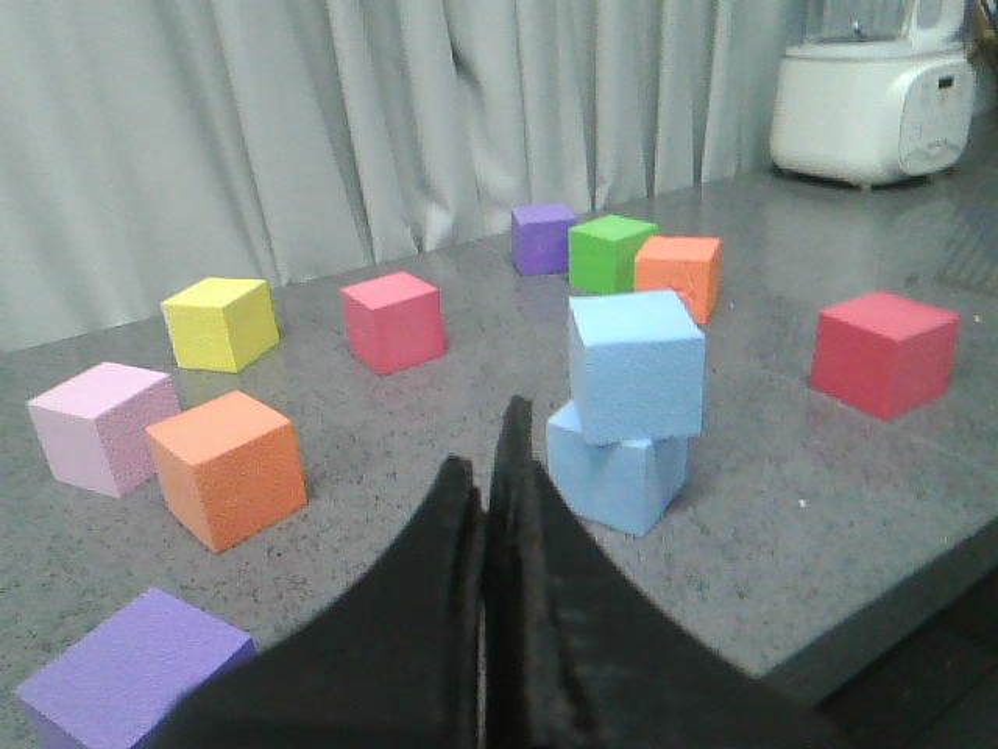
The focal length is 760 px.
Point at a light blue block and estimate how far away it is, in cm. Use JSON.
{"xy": [635, 344], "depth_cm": 37.4}
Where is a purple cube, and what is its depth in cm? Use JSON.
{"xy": [541, 225], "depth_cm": 77.7}
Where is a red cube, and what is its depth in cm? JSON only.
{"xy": [884, 350], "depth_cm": 48.4}
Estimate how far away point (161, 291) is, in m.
0.768
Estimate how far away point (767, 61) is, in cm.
109.4
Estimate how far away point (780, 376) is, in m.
0.561
